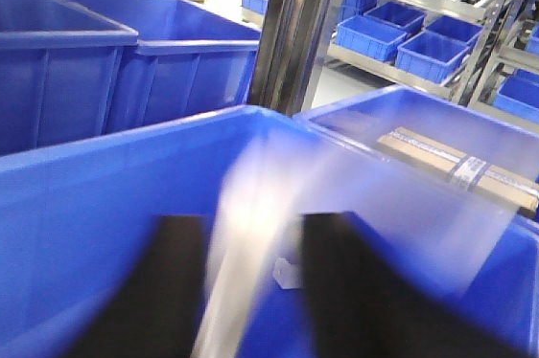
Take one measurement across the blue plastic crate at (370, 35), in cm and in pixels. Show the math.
Physical size ≈ 18.6 cm
Edges: (363, 53), (376, 21)
Size in pixels = √((376 − 363)² + (53 − 21)²) = 35 px
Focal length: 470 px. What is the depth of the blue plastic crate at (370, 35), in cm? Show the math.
Distance from the camera = focal length × physical size ÷ size in pixels = 470 × 18.6 ÷ 35 = 249.8 cm
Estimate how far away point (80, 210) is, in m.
0.341
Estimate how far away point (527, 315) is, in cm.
31.1
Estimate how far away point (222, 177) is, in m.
0.488
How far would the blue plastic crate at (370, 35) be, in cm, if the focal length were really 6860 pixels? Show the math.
Distance from the camera = focal length × physical size ÷ size in pixels = 6860 × 18.6 ÷ 35 = 3645.6 cm
